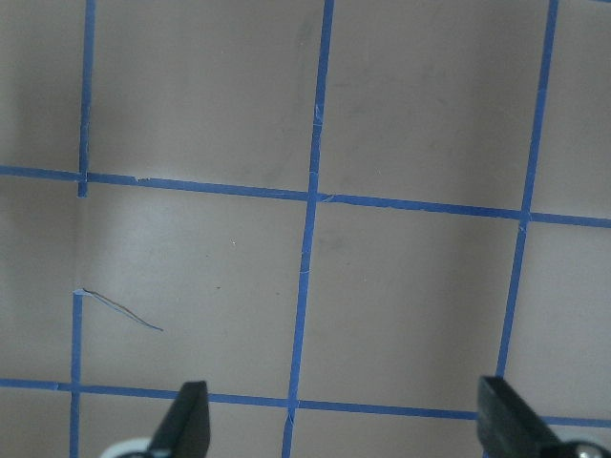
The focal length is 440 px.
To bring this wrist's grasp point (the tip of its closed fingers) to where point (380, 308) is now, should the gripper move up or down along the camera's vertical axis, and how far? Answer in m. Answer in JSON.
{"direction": "down", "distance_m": 0.032}

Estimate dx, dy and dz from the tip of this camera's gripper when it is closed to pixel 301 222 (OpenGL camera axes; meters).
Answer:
(-0.019, 0.064, -0.326)

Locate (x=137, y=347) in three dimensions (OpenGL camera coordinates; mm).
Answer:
(-190, -133, -498)

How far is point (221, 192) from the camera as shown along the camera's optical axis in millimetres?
479

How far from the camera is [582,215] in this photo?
0.495 m

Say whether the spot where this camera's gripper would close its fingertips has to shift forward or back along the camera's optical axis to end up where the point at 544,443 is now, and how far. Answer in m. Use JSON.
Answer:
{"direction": "back", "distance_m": 0.051}

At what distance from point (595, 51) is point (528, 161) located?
0.136 meters

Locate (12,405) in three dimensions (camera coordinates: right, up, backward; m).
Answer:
(-0.336, -0.201, -0.502)

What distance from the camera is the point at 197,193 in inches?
18.85

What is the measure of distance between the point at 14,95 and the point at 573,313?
25.85 inches

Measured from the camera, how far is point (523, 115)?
1.572ft

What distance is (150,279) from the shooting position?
0.489 m

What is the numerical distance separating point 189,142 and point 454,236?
1.005ft

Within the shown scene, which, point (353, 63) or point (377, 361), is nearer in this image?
point (353, 63)

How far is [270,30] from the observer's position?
1.510 feet

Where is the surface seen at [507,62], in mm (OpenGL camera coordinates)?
(213, 177, -472)

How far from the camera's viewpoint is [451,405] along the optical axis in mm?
518

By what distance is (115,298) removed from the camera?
0.490 metres

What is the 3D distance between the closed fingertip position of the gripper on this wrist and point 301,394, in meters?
0.376

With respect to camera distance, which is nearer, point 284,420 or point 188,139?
point 188,139

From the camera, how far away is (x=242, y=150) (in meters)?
0.475

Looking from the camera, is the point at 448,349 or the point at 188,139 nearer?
the point at 188,139

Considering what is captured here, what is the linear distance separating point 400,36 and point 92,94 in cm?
32.8

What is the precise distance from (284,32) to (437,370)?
0.410 m

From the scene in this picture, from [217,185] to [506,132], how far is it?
0.318m
